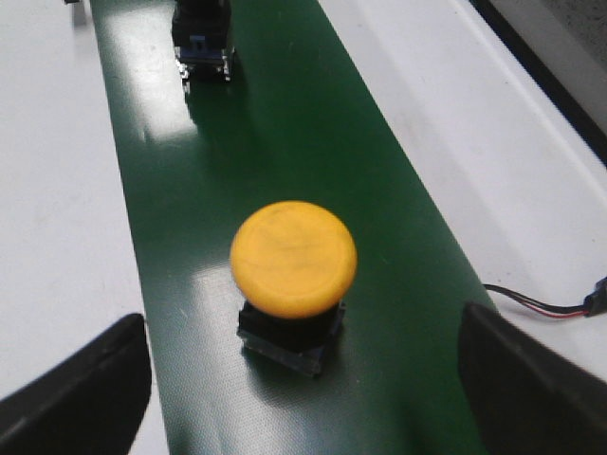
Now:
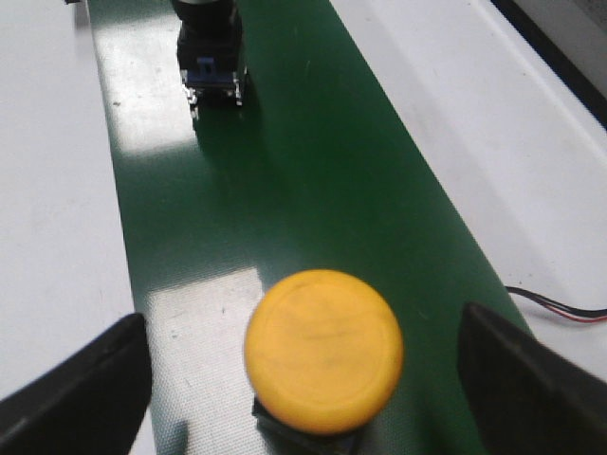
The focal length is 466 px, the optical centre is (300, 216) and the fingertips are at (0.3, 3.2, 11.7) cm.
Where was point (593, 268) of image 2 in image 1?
[566, 268]
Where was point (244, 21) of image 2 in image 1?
[232, 4]
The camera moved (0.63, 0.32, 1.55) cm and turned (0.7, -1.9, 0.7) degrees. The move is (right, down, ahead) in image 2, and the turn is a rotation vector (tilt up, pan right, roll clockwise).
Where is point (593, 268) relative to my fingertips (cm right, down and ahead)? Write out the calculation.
Same point in image 1: (566, 268)
Lens distortion: small
With the camera's turn undone = (566, 268) rotated by (-0.7, 1.9, -0.7) degrees = (588, 271)
Disparity in x = 588 − 593 = -5 px, too small to triangulate
Depth ≈ 27.9 cm
Right of the camera ≈ 17.3 cm
Down from the camera ≈ 3.1 cm
From the fingertips = (right, down, depth) − fingertips = (17.3, 3.1, 27.9) − (0.3, 3.2, 11.7) = (17.0, -0.1, 16.2) cm
Between the fingers? no
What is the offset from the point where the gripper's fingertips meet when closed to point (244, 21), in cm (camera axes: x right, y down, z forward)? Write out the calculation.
Same point in image 1: (232, 4)
Lens distortion: small
With the camera's turn undone = (232, 4) rotated by (-0.7, 1.9, -0.7) degrees = (246, 12)
Disparity in y = 12 − 21 = -9 px, too small to triangulate
Depth ≈ 28.5 cm
Right of the camera = (x − centre x) × depth ÷ focal length = (244 − 300) × 28.5 ÷ 466 = -3.4 cm
Down from the camera = (y − centre y) × depth ÷ focal length = (21 − 216) × 28.5 ÷ 466 = -11.9 cm
From the fingertips = (right, down, depth) − fingertips = (-3.4, -11.9, 28.5) − (0.3, 3.2, 11.7) = (-3.7, -15.1, 16.8) cm
Between the fingers? no
